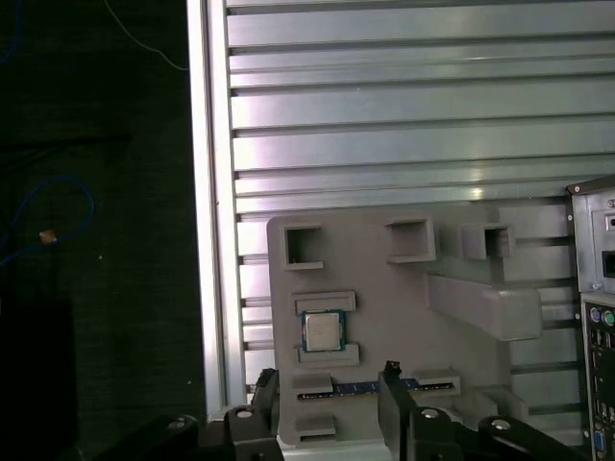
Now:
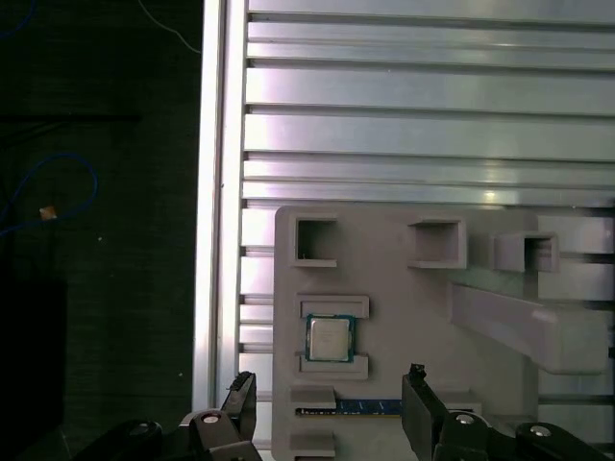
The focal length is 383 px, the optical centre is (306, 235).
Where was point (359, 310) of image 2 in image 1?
[347, 304]
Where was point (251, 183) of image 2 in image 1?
[243, 199]
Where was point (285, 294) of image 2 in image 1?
[281, 295]
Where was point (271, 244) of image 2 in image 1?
[265, 252]
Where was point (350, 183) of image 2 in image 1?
[331, 193]
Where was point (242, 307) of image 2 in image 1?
[244, 310]
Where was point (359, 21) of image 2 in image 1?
[329, 47]
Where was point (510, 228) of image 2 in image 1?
[475, 221]
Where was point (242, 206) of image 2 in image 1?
[237, 220]
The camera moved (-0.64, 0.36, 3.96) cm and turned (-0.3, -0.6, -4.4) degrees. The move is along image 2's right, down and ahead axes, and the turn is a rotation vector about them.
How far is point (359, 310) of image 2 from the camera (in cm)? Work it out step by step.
Same point in image 1: (347, 304)
Lens distortion: small
Corrected for the turn = (347, 304) rotated by (0.3, 0.6, 4.4) degrees = (346, 305)
Parallax in x = 346 - 359 = -13 px
Pixels from centre = 346 - 306 = 40 px
Depth = (focal length * move right - pixels from centre * move ahead) / parallax = (383 * (-0.64) - 40 * 3.96) / (-13) = (-245.12 - 158.4) / (-13) = -403.52 / (-13) = 31.0 cm
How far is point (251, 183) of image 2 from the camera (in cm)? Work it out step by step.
Same point in image 1: (243, 199)
Lens distortion: small
Corrected for the turn = (243, 199) rotated by (0.3, 0.6, 4.4) degrees = (250, 192)
Parallax in y = 192 - 183 = 9 px, too small to triangulate
Estimated depth ~ 32.1 cm
